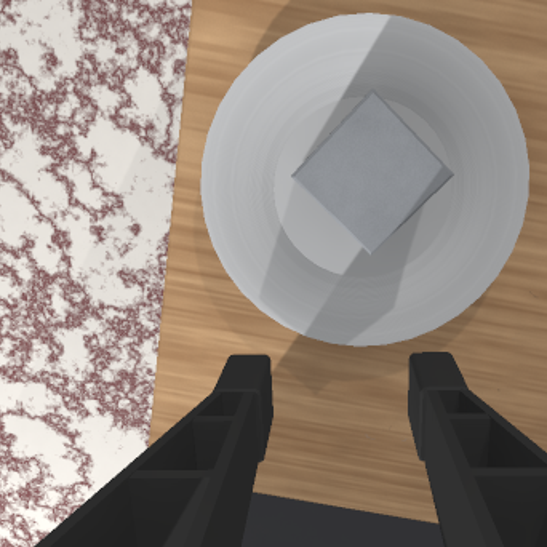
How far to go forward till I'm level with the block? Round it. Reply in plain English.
Estimated 0.16 m.
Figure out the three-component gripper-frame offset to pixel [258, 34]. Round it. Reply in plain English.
It's 0.04 m left, 0.10 m up and 0.22 m forward.
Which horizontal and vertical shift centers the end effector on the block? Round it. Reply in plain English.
I'd say 0.02 m right and 0.03 m up.
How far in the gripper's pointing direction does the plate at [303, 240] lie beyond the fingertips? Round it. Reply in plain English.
Approx. 0.21 m.
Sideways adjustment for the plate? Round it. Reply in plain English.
0.02 m left or so.
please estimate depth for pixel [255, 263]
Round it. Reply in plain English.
0.33 m or so.
